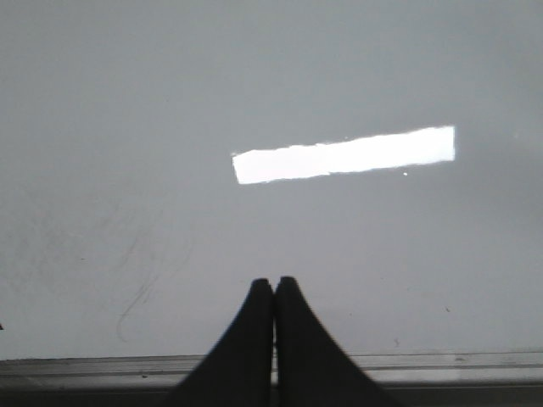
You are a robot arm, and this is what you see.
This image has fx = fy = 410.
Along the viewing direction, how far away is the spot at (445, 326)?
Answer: 10.2 in
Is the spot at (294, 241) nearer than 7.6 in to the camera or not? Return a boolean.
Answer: false
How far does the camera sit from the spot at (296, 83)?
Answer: 13.4 in
